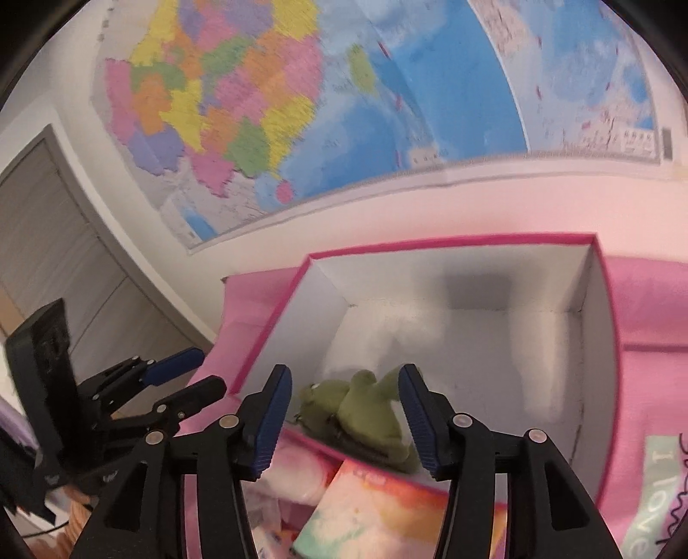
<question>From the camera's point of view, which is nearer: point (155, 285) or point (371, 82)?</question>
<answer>Point (371, 82).</answer>
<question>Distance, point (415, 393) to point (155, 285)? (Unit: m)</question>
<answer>Around 1.465 meters.</answer>
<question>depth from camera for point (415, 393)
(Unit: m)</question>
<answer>Around 0.091 meters.</answer>
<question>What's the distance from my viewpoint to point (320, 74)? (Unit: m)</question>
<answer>Around 0.168 meters.</answer>
